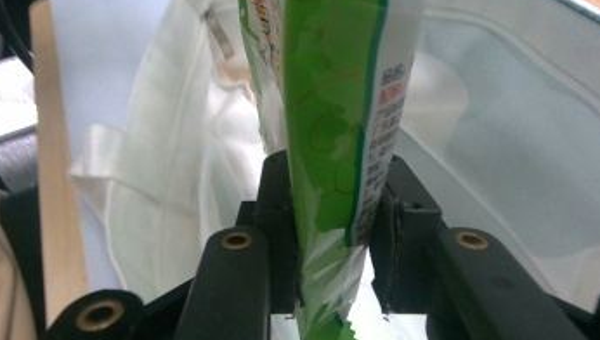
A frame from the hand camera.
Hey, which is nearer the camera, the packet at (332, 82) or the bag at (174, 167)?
the packet

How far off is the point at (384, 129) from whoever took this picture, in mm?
about 66 mm

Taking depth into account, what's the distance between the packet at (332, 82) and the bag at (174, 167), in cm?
about 15.5 cm

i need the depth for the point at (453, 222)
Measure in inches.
about 9.2 in

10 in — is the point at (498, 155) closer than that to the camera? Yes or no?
yes

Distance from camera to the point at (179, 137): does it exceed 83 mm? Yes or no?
yes

